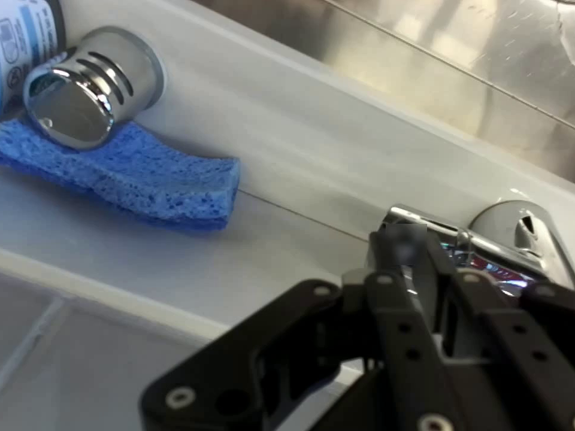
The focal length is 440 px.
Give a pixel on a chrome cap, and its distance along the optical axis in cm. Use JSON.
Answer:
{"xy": [95, 87], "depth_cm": 20.7}

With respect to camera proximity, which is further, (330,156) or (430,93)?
(430,93)

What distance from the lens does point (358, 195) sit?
278 mm

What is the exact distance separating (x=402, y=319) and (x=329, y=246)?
0.189 metres

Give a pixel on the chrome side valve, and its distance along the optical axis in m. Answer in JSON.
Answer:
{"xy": [498, 254], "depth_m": 0.215}

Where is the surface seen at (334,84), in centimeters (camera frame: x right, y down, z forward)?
(2.6, -7.1, 23.7)

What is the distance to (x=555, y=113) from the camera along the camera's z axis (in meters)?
0.394

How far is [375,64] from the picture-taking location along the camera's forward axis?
0.380 metres

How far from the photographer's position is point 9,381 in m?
0.187

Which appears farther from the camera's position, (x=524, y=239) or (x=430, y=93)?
(x=430, y=93)

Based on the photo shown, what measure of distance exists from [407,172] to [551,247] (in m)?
0.094

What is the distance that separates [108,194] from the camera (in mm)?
225

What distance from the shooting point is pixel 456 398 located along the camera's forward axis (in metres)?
0.073

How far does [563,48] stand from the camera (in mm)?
364

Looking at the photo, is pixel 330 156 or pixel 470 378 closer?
pixel 470 378

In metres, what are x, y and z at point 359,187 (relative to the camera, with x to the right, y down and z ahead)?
(0.045, -0.018, 0.274)

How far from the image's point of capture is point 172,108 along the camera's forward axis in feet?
0.862

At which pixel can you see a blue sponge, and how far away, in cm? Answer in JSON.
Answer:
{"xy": [133, 179], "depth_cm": 22.7}

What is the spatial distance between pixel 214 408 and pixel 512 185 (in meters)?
0.236

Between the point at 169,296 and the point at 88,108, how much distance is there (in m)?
0.096
